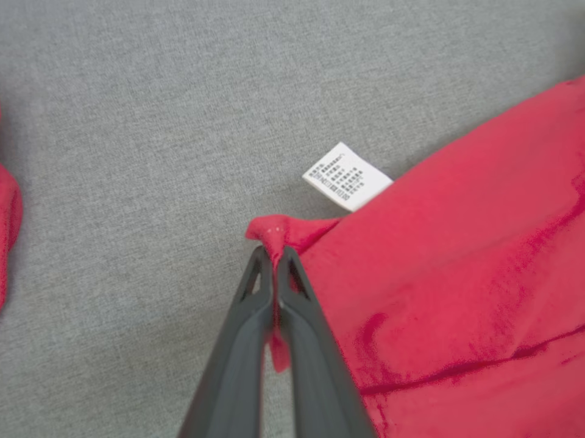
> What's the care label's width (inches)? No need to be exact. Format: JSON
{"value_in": 1}
